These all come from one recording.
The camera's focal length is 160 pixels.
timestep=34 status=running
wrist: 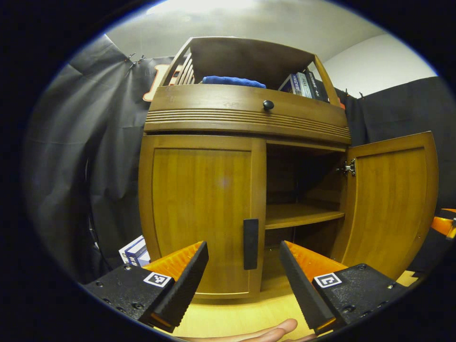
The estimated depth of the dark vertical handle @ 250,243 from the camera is 0.265 m.
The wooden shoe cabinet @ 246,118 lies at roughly 0.306 m from the camera.
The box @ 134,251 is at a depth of 0.288 m.
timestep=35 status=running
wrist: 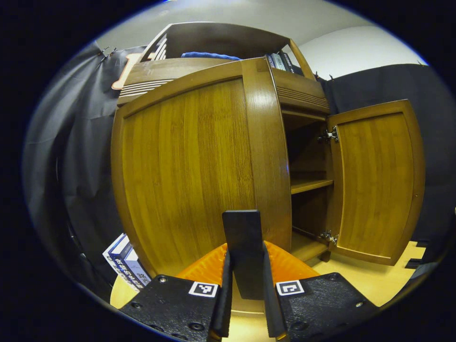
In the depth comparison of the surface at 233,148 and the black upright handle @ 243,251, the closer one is the black upright handle @ 243,251.
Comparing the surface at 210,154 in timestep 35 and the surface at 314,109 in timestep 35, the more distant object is the surface at 314,109 in timestep 35.
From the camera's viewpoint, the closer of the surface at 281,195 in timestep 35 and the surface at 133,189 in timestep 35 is the surface at 281,195 in timestep 35.
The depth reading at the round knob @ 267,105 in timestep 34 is 0.297 m.
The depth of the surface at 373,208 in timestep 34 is 0.224 m.
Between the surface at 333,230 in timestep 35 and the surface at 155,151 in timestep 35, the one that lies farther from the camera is the surface at 333,230 in timestep 35.
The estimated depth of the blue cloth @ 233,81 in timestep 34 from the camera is 0.337 m.
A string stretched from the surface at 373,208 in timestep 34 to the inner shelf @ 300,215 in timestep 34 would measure 0.205 m.
